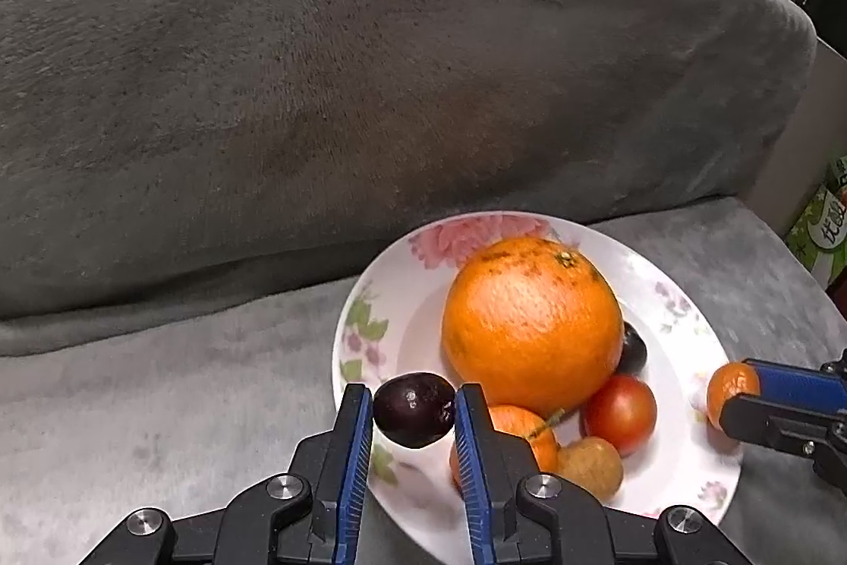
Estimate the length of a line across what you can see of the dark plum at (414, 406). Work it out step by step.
Real span ≈ 2.0 cm
Edge pixels: (414, 373), (414, 448)
Span in the image = 448 − 373 = 75 px
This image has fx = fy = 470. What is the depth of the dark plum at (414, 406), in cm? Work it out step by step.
Depth = focal length × real span / span in the image = 470 × 2.0 / 75 = 12.5 cm
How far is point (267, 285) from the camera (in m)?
0.21
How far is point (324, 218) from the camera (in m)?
0.19
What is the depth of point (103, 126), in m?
0.12
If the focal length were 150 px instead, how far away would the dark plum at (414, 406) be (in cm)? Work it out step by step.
Depth = focal length × real span / span in the image = 150 × 2.0 / 75 = 4.0 cm
